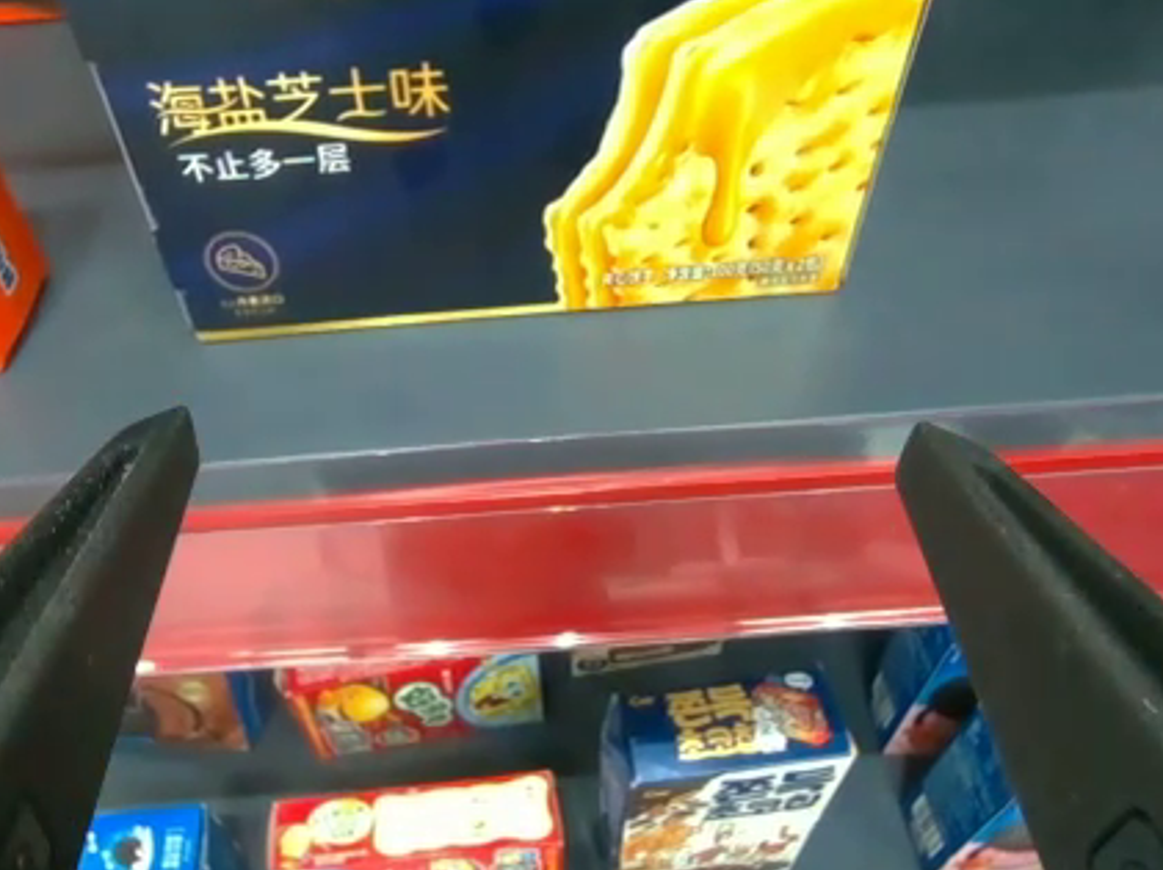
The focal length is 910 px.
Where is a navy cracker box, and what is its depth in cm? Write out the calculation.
Pixel: (424, 156)
Edge pixels: (131, 165), (874, 165)
Size in pixels = 874 - 131 = 743 px
True size ≈ 20.0 cm
Depth = focal length · true size / size in pixels = 910 · 20.0 / 743 = 24.5 cm
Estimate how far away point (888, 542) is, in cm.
22.9
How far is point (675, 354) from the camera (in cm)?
26.6
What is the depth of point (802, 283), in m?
0.275
